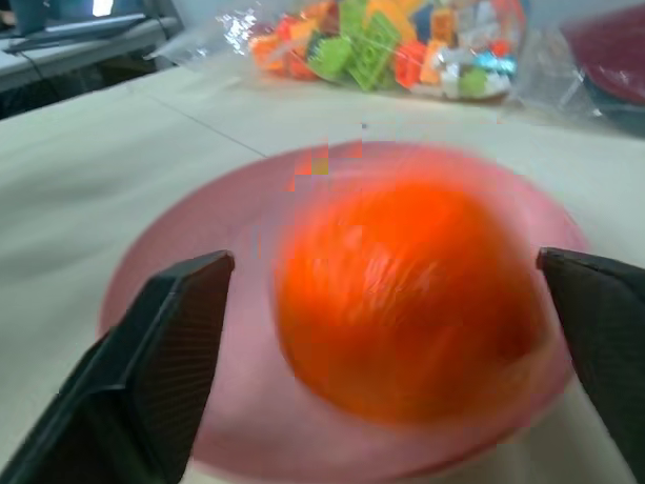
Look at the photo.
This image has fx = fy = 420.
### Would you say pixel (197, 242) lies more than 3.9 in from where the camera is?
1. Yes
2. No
1

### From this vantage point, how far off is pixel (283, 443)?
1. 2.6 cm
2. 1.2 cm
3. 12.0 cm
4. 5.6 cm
3

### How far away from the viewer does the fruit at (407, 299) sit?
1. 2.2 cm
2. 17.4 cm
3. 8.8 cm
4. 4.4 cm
3

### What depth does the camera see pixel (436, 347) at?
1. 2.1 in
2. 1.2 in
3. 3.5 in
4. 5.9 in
3

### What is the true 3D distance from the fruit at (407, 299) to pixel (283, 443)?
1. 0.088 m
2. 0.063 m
2

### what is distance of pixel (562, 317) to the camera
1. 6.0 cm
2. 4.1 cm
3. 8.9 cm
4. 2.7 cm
3

